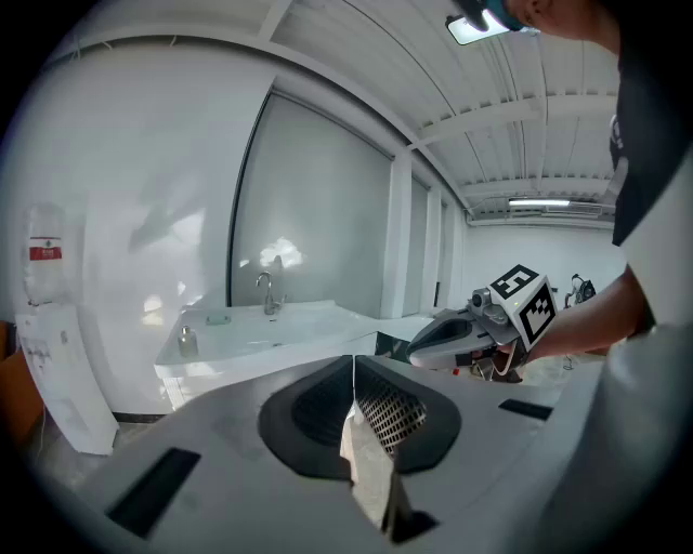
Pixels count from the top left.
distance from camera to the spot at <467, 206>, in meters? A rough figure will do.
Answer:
around 3.05 meters
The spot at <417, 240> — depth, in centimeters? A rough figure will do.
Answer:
around 233 centimeters
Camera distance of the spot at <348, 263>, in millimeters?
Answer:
around 1502 millimeters
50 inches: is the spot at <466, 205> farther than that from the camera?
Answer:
yes
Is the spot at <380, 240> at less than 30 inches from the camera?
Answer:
no
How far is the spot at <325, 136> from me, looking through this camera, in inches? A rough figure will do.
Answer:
around 48 inches
